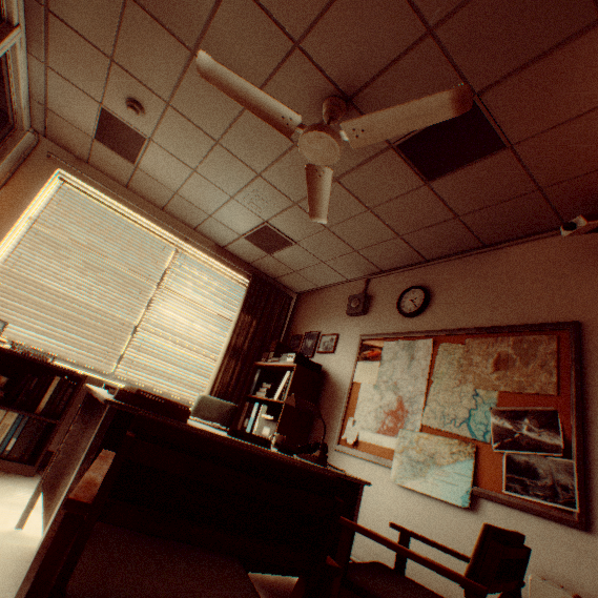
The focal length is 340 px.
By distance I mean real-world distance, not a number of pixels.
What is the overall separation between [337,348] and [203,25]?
379 cm

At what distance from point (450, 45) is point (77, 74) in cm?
327

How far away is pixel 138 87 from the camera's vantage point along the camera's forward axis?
9.97 feet

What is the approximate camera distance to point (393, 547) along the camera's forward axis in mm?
1611

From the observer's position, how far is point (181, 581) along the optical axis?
1070mm

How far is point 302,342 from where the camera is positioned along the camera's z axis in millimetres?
5436

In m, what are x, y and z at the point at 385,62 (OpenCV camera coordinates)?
(0.58, -1.61, 2.28)

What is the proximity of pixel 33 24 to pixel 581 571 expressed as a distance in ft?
18.6

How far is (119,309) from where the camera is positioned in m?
4.57

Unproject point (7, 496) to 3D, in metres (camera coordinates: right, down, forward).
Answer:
(-2.38, 1.61, 2.68)

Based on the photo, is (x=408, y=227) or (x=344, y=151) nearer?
(x=344, y=151)

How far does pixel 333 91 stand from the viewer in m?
2.57

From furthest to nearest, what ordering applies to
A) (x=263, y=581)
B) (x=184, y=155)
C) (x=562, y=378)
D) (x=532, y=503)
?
1. (x=184, y=155)
2. (x=263, y=581)
3. (x=562, y=378)
4. (x=532, y=503)

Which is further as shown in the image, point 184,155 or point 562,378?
point 184,155

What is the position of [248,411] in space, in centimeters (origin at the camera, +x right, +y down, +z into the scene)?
(-75, 163, 492)

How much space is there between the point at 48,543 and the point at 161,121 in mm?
3480

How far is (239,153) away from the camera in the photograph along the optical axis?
3.45 m

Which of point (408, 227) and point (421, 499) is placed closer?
point (421, 499)

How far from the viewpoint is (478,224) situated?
340cm

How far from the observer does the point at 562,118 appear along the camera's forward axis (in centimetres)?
231

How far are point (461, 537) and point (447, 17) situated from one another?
3.57m

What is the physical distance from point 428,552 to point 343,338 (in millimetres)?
2499

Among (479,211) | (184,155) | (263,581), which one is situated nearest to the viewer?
(263,581)
